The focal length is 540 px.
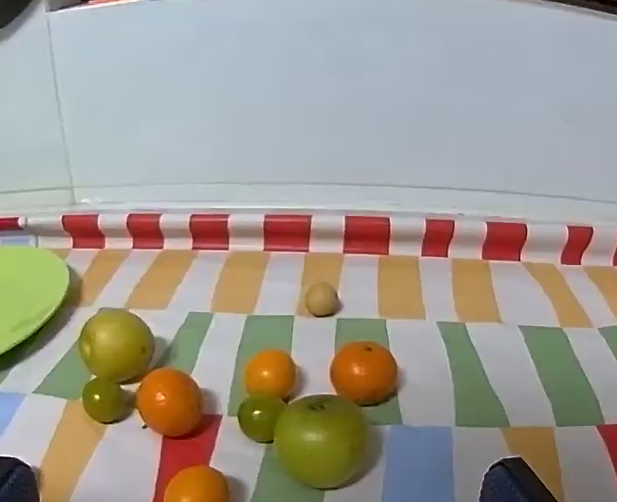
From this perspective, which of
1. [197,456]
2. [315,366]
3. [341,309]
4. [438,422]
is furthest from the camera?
[341,309]

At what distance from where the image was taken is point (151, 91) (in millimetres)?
485

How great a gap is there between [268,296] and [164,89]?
8.70 inches

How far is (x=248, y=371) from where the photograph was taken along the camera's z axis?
0.33 meters

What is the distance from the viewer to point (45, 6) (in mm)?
446

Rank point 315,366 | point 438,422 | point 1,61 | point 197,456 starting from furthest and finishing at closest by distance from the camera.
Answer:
point 1,61
point 315,366
point 438,422
point 197,456

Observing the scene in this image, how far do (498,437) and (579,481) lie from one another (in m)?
0.06

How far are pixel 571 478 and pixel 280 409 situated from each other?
180 millimetres

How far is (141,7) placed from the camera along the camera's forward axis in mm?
449

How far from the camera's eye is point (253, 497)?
26.5cm

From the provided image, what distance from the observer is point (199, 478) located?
0.794 feet

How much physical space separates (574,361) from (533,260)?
0.16 metres

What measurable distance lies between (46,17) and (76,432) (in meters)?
0.39

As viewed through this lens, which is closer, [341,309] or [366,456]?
[366,456]

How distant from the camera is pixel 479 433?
30.7 cm

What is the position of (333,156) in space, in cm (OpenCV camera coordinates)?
(2.4, -9.0, 50.7)

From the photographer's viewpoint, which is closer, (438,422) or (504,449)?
(504,449)

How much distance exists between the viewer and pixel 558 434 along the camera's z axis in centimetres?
30.3

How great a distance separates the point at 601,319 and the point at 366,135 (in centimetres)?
27.1

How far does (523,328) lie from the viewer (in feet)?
1.35

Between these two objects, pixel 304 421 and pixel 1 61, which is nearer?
pixel 304 421

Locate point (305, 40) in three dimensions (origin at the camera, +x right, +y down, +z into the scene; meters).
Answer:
(0.000, -0.189, 0.460)

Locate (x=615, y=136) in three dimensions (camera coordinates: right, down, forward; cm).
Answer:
(31.2, -12.1, 47.6)
